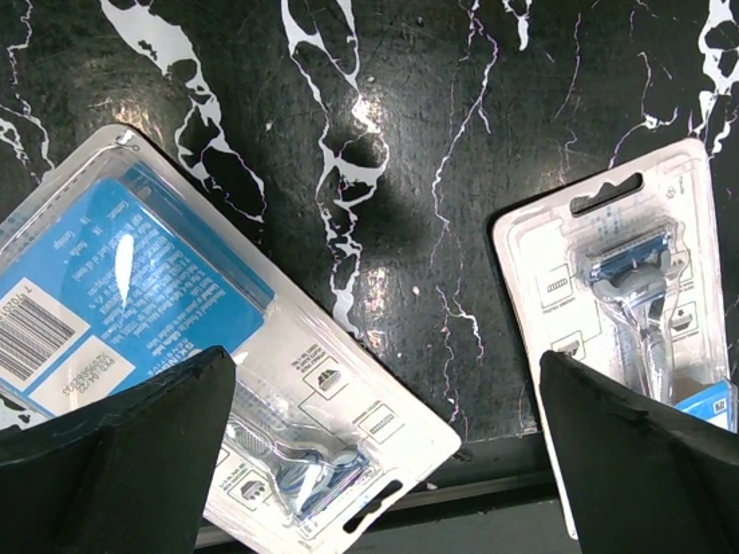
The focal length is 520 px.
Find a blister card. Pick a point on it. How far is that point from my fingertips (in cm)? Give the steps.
Where the fingertips would meet: at (390, 361), depth: about 14.9 cm
Blister card: at (114, 274), depth: about 16.9 cm
Ahead = object depth - fingertip depth = 16.9 - 14.9 = 2.0 cm
Right of the fingertips: about -9.0 cm
Down from the fingertips: about -2.6 cm
Straight-line distance = sqrt(ahead^2 + right^2 + down^2) = sqrt(2.0^2 + (-9.0)^2 + (-2.6)^2) = 9.6 cm
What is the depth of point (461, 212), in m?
0.21
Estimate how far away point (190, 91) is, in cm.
17.3
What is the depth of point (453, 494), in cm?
27.2
